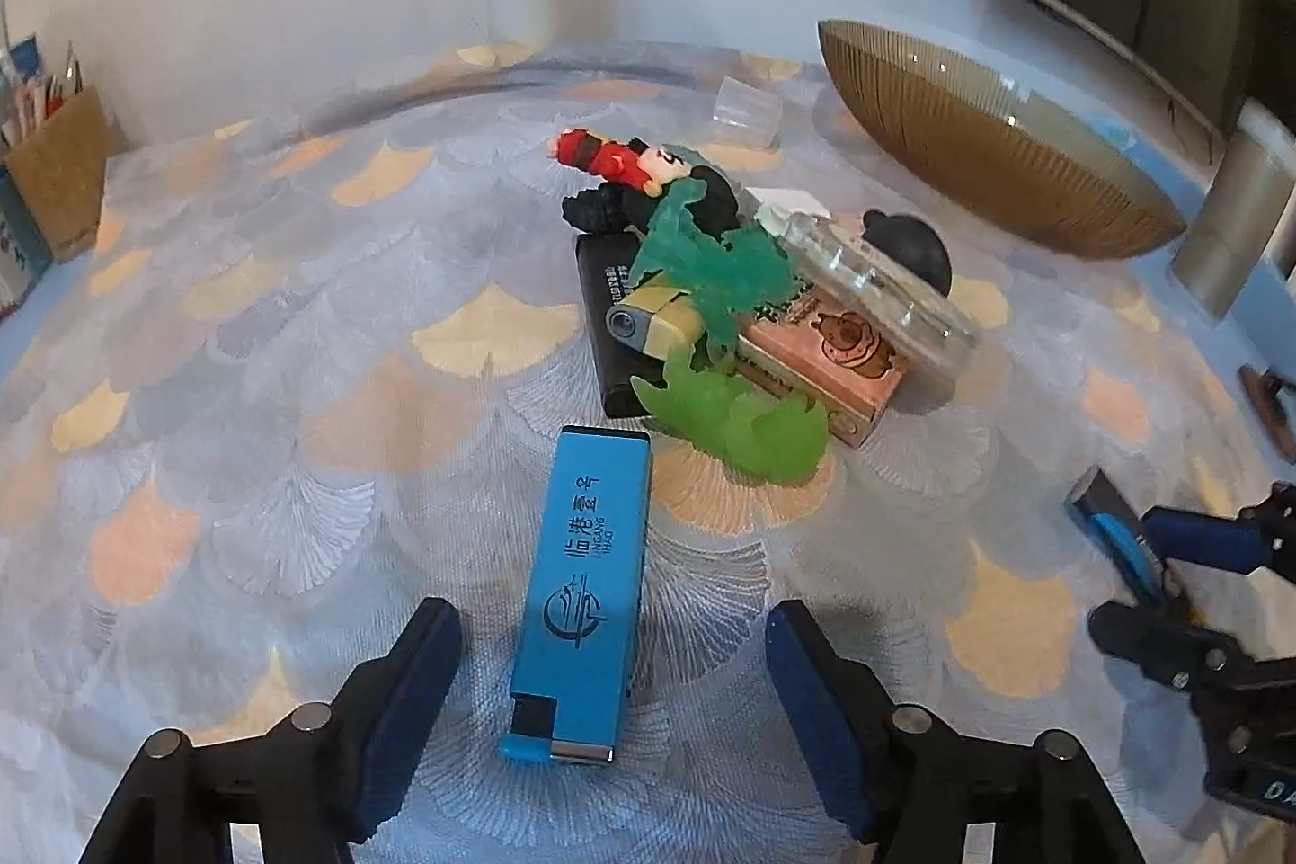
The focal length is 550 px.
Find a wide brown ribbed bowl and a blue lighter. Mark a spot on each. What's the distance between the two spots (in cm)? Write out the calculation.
Wide brown ribbed bowl: pixel (997, 146), depth ≈ 16.7 cm
Blue lighter: pixel (581, 604), depth ≈ 11.3 cm
Offset in the image plane ≈ 24.4 cm
Depth offset = 16.7 - 11.3 = 5.4 cm
Total distance = √(offset in the image plane² + depth offset²) = √(24.4² + 5.4²) = 25.0 cm
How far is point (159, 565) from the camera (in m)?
0.124
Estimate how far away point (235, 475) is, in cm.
14.4
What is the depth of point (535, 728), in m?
0.099
